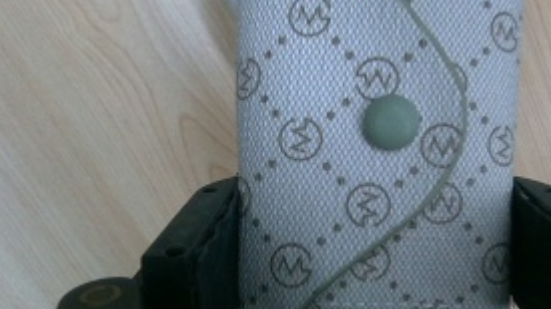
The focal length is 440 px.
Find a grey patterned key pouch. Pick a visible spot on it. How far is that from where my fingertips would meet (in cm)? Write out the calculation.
Where the fingertips would meet: pixel (372, 203), depth ≈ 11.2 cm
Grey patterned key pouch: pixel (381, 17), depth ≈ 7.9 cm
Forward = object depth - fingertip depth = 7.9 - 11.2 = -3.3 cm
Right of the fingertips ≈ -0.1 cm
Down from the fingertips ≈ -3.6 cm
Total distance = √(forward² + right² + down²) = √((-3.3)² + (-0.1)² + (-3.6)²) = 4.9 cm
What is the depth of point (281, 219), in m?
0.081
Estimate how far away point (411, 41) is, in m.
0.079
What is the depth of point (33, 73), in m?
0.198
